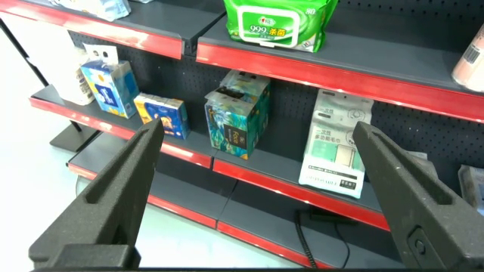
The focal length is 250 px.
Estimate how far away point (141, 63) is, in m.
0.91
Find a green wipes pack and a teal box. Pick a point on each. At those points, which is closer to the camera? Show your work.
Green wipes pack: at (271, 23), depth ≈ 43.8 cm
Teal box: at (110, 78), depth ≈ 75.9 cm
Comparison: 43.8 < 75.9
Answer: green wipes pack
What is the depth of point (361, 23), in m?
0.56
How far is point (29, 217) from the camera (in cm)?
106.4
